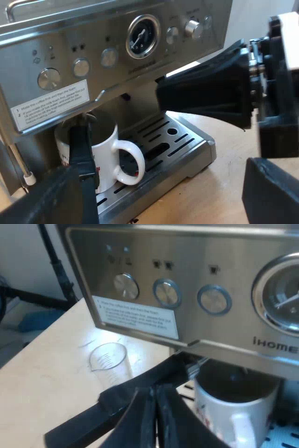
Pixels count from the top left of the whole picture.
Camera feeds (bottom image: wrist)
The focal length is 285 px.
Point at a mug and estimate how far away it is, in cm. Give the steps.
Pixel: (229, 410)
Edges: (195, 396), (270, 416)
Apparent size = sqrt((270 - 195)**2 + (416 - 396)**2) = 78 px
Physical size ~ 7.3 cm
Distance from the camera = focal length * physical size / apparent size = 285 * 7.3 / 78 = 26.7 cm
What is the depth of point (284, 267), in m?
0.131
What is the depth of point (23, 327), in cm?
192.1
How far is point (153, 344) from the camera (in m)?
0.550
